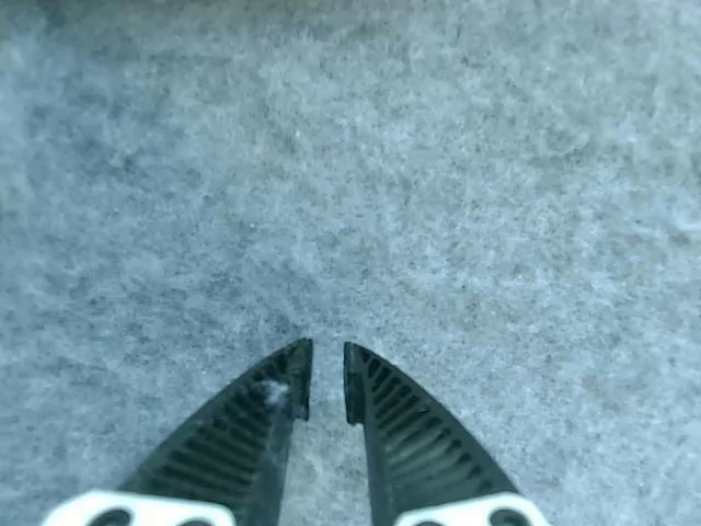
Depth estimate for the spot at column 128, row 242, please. 13.2 cm
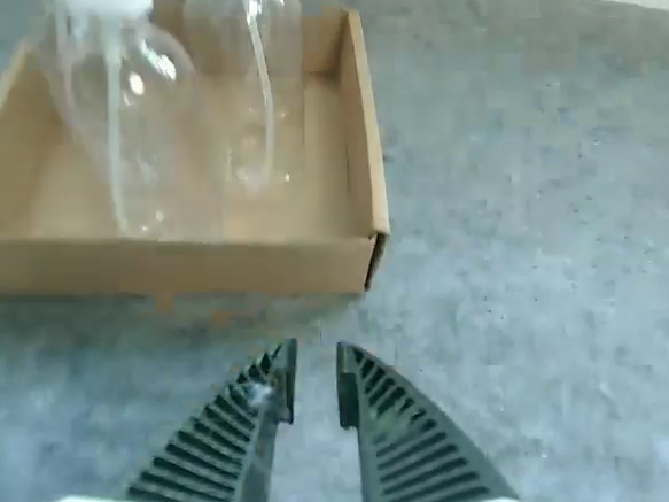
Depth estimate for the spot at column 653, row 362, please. 20.3 cm
